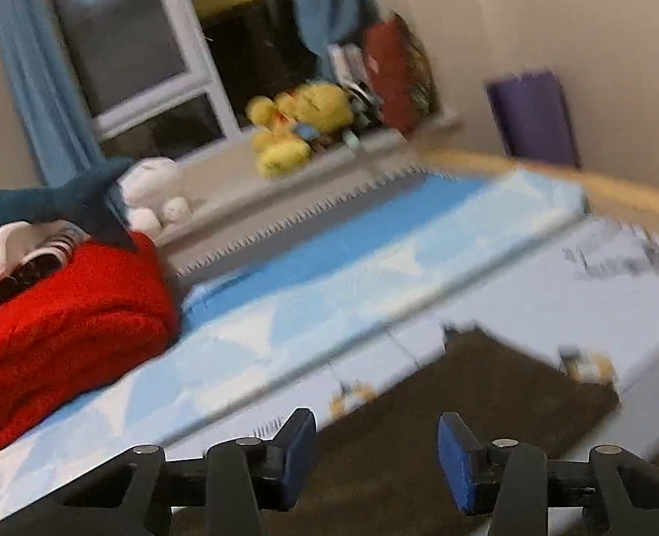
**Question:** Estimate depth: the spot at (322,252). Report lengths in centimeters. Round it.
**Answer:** Depth: 109 cm.

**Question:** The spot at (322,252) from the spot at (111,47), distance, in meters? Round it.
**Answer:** Straight line: 1.68 m.

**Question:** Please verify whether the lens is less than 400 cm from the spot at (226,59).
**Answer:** yes

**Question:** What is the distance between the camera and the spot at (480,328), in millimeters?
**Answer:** Approximately 588 mm.

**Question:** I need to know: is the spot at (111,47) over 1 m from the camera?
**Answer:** yes

